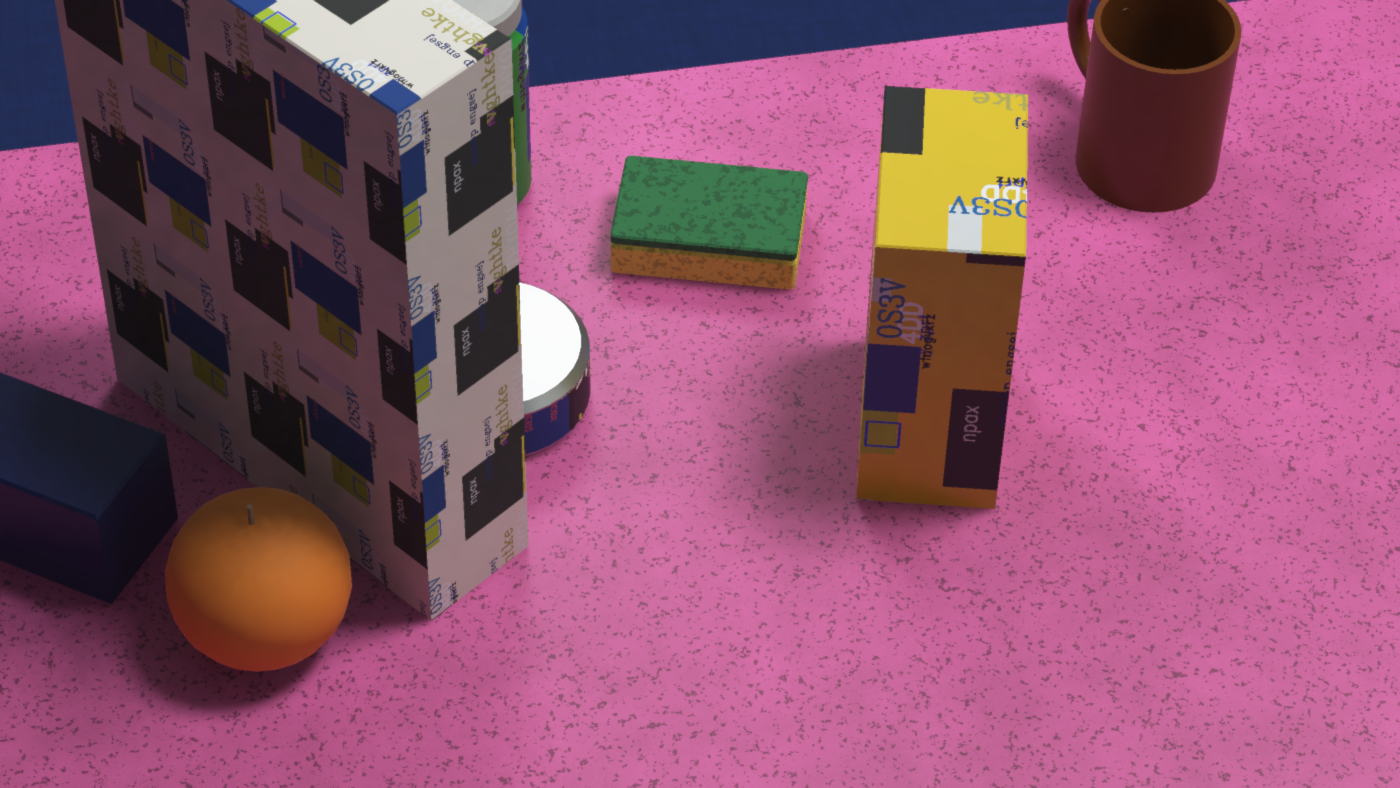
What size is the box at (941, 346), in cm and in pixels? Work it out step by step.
Real size ≈ 18.2 cm
Edges: (930, 504), (961, 90)
Apparent size = √((961 − 930)² + (504 − 90)²) = 415 px
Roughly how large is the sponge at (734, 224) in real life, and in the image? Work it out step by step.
Real size ≈ 8.8 cm
Edges: (614, 213), (802, 231)
Apparent size = √((802 − 614)² + (231 − 213)²) = 189 px
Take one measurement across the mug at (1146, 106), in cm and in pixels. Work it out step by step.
Real size ≈ 6.8 cm
Edges: (1082, 106), (1228, 106)
Apparent size = 1228 − 1082 = 146 px
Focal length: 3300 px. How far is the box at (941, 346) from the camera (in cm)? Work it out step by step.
Distance from the camera = focal length × real size / apparent size = 3300 × 18.2 / 415 = 144.7 cm
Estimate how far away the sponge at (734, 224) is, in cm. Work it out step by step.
Distance from the camera = focal length × real size / apparent size = 3300 × 8.8 / 189 = 153.7 cm
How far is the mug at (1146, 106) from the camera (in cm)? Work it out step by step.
Distance from the camera = focal length × real size / apparent size = 3300 × 6.8 / 146 = 153.7 cm
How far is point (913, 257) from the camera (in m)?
1.337
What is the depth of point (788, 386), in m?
1.494
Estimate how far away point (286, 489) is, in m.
1.426
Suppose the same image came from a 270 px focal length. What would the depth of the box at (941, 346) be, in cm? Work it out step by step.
Distance from the camera = focal length × real size / apparent size = 270 × 18.2 / 415 = 11.8 cm
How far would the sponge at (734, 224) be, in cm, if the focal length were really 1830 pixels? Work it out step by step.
Distance from the camera = focal length × real size / apparent size = 1830 × 8.8 / 189 = 85.2 cm
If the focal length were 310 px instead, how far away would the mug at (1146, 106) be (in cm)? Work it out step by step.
Distance from the camera = focal length × real size / apparent size = 310 × 6.8 / 146 = 14.4 cm
